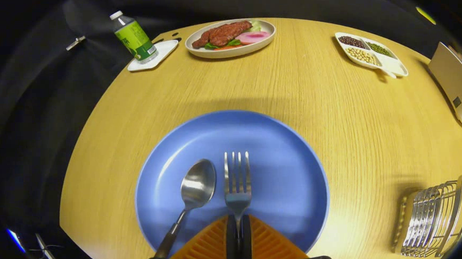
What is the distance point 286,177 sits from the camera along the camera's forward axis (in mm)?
168

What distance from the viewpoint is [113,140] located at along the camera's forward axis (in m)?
0.279

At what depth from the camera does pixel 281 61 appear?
0.283 m

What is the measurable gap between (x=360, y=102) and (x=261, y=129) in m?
0.160

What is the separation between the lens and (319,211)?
0.426 ft

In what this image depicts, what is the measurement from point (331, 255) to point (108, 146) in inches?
15.60

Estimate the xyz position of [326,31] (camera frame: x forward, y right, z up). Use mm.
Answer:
(338, 241, 314)

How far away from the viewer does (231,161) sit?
18.9 cm

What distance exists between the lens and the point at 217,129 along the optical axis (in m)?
0.218

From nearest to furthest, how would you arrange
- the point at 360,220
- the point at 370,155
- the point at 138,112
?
the point at 360,220 → the point at 370,155 → the point at 138,112

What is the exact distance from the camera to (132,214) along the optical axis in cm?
19.1

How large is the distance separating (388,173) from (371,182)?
3.1 centimetres

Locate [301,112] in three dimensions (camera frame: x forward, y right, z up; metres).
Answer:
(0.216, 0.093, 0.028)

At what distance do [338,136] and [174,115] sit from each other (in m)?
0.237

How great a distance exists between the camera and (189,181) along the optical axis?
0.176 metres

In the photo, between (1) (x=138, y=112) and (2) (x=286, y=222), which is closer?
(2) (x=286, y=222)

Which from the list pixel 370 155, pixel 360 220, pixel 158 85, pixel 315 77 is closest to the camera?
pixel 360 220

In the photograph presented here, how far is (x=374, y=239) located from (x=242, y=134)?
0.221m

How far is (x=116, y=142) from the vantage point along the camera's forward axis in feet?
0.899

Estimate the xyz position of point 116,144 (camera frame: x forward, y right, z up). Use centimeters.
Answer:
(27.2, -21.2, -2.4)

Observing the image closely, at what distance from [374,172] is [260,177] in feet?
0.460

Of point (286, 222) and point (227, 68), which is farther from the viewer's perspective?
point (227, 68)
